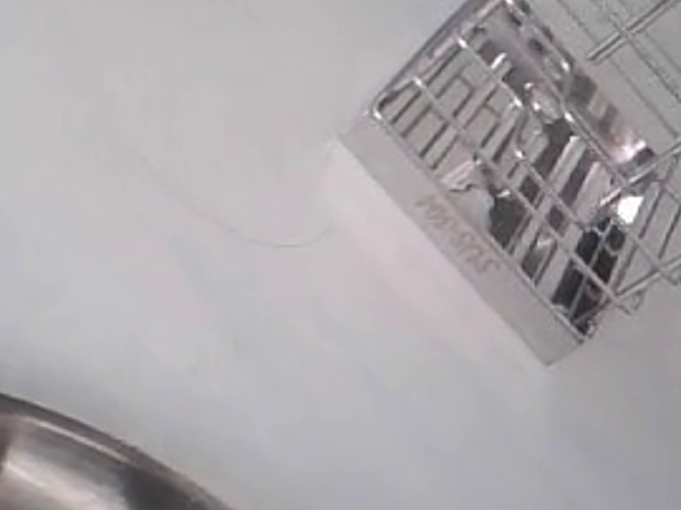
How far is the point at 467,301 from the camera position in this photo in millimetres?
386

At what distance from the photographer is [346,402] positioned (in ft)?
1.05

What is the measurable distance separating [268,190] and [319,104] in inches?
2.12

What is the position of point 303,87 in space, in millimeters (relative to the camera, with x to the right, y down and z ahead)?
(-11, -52, 388)

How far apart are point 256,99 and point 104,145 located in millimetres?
69

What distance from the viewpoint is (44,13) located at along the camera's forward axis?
1.047 feet

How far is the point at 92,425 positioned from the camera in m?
0.26

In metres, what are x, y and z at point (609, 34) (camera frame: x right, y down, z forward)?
(0.130, -0.107, 0.606)

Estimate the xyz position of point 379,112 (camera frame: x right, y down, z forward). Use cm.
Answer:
(1.2, -4.4, 38.2)

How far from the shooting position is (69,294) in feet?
0.90

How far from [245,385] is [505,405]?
102 mm

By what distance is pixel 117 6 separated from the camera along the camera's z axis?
0.34 m

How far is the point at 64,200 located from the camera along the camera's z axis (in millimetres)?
289

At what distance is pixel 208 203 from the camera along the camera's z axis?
12.74 inches

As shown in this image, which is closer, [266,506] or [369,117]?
[266,506]

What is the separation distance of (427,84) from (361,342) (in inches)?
4.69

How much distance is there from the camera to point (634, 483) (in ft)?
1.29

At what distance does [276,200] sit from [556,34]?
0.827ft

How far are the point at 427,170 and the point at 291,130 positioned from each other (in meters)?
0.05

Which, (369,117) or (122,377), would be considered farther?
(369,117)
